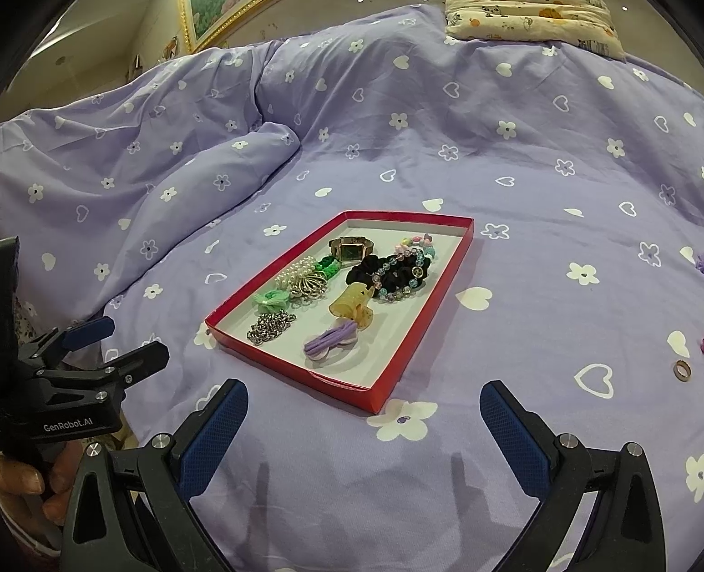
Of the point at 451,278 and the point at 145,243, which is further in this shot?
the point at 145,243

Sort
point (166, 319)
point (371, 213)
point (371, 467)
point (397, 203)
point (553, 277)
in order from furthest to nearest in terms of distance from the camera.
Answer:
point (397, 203) → point (371, 213) → point (166, 319) → point (553, 277) → point (371, 467)

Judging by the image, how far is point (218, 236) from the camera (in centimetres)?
53.9

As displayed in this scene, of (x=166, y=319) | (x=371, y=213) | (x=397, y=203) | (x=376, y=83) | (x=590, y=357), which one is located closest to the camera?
(x=590, y=357)

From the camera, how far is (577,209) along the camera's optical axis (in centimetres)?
32.2

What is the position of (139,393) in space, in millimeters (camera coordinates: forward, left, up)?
(255, 266, -128)

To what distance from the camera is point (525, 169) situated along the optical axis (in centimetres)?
42.7

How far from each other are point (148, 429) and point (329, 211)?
0.447 metres

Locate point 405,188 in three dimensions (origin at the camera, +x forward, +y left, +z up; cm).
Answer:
(50.9, -10.0, 18.8)

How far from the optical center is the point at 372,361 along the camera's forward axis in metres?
0.215

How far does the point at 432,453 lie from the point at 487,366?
0.086 m

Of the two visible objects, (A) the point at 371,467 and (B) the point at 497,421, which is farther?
(A) the point at 371,467

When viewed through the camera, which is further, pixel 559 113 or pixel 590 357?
pixel 559 113

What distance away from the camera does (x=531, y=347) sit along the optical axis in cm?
18.8

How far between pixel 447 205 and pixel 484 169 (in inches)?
4.95

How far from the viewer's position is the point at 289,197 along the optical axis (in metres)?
0.607

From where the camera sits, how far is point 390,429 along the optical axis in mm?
151

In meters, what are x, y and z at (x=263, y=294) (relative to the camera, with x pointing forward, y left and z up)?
(0.333, 0.109, -0.009)

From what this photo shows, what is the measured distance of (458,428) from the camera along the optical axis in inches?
5.50

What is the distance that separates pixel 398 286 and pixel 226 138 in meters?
0.865

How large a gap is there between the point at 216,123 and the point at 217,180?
34.1 cm

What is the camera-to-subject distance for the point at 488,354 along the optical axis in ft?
0.640

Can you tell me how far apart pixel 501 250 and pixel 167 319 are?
467 mm
